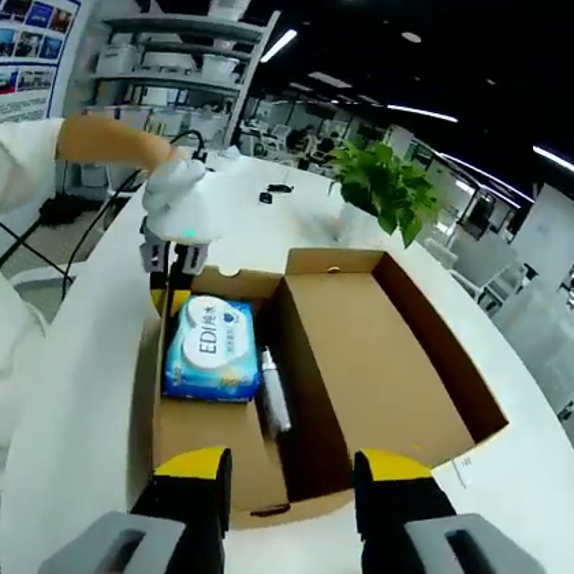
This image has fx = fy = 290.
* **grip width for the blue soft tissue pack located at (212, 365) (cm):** 9.5
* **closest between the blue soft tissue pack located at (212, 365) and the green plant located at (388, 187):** blue soft tissue pack
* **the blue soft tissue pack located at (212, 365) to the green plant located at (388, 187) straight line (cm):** 65.0
